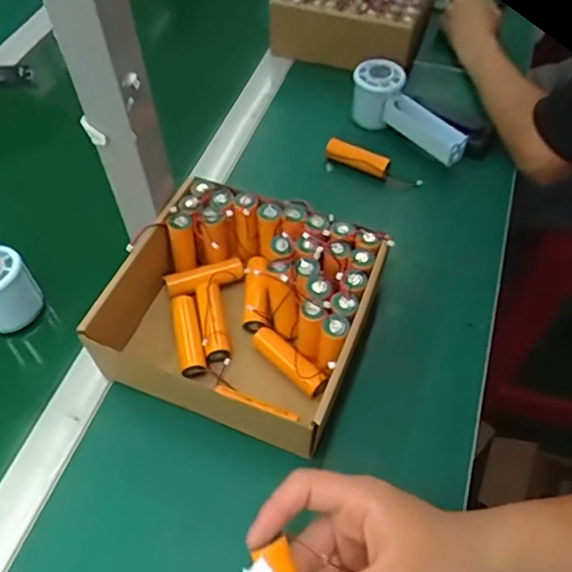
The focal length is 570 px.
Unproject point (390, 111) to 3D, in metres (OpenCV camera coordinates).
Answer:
(0.116, -0.194, 0.641)

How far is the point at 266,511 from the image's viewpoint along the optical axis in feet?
1.086

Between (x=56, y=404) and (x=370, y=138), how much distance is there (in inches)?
18.45

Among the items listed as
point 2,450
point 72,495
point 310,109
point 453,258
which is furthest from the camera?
point 2,450

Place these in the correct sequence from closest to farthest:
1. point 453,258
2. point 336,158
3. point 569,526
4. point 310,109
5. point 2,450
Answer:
point 569,526, point 453,258, point 336,158, point 310,109, point 2,450

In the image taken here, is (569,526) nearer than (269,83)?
Yes

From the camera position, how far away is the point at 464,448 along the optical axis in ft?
1.980

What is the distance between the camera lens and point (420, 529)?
35.2cm

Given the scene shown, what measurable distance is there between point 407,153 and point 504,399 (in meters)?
0.605

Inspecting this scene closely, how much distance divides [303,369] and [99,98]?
25.7cm

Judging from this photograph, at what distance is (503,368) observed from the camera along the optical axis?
3.407 ft

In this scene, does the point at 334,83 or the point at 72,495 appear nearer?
the point at 72,495

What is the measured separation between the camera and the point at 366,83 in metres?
0.637

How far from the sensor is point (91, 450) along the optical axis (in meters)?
0.466

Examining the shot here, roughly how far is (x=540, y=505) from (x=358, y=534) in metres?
0.135

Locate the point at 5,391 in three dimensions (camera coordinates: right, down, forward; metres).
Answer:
(-0.450, 0.168, 0.920)

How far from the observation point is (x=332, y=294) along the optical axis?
450 millimetres

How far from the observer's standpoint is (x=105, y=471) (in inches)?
18.32

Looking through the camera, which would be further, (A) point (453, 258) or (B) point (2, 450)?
(B) point (2, 450)

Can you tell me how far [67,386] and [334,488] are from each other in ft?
0.806

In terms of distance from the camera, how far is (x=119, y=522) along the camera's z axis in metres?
0.465

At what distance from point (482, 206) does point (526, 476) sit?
0.549 meters

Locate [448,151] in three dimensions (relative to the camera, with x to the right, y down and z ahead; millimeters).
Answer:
(171, -142, 604)
